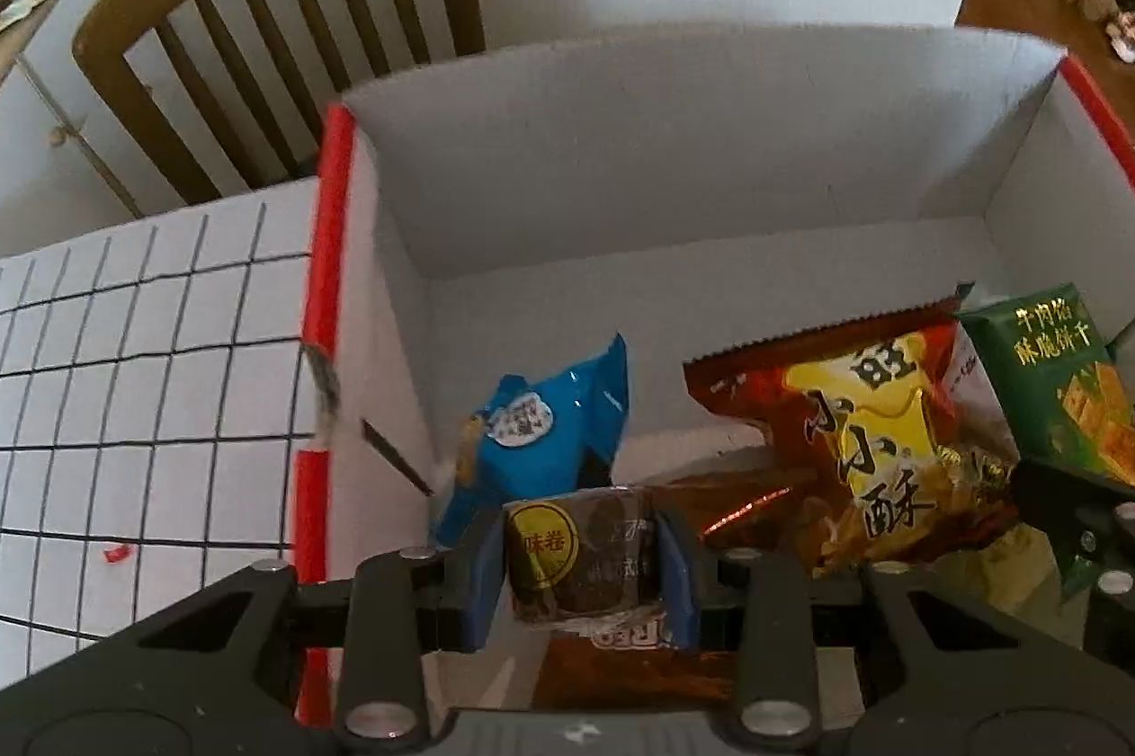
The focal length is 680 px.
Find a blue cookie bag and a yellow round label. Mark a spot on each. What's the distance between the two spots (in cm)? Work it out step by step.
Blue cookie bag: at (549, 437), depth ≈ 19.9 cm
Yellow round label: at (549, 534), depth ≈ 13.8 cm
Offset across the image ≈ 1.4 cm
Depth offset = 19.9 − 13.8 = 6.1 cm
Distance = √(offset across the image² + depth offset²) = √(1.4² + 6.1²) = 6.3 cm
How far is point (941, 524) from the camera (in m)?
0.18
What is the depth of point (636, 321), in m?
0.28
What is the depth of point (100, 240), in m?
0.33
